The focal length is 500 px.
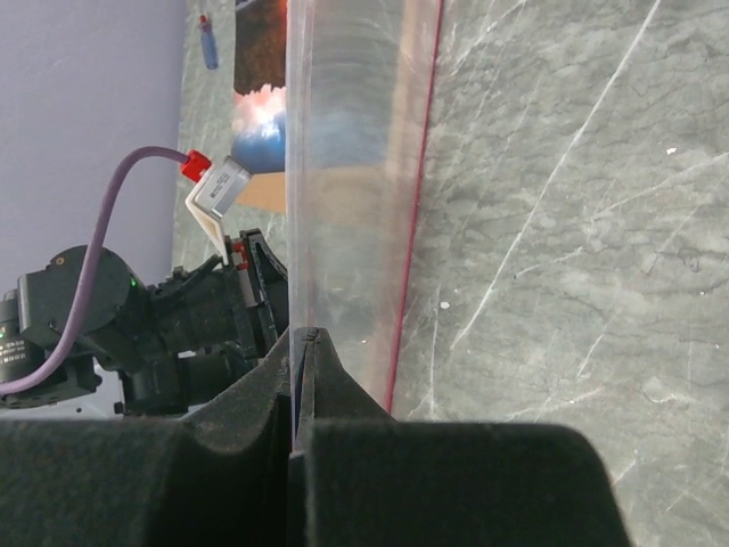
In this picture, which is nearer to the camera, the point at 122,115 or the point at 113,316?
the point at 113,316

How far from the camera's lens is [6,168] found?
26.11 inches

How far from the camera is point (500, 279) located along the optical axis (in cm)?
33.9

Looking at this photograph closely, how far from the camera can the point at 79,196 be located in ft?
2.397

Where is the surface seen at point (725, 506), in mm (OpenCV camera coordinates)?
(172, 111, 249)

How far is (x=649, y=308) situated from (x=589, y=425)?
7.7cm

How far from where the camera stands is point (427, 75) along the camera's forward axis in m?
0.385

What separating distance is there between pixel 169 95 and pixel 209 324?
1.903ft

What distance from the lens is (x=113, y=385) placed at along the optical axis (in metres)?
0.501

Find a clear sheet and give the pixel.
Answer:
(347, 171)

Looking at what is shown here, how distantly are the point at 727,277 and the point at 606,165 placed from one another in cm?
8.3

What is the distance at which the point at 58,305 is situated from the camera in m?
0.274

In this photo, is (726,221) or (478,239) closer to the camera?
(726,221)

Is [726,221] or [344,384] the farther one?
[726,221]

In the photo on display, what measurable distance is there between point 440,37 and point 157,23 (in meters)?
0.583

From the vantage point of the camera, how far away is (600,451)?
0.292 m

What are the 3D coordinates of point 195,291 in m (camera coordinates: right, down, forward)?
(-0.124, 0.013, 0.353)

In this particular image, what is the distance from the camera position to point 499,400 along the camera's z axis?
0.342 meters
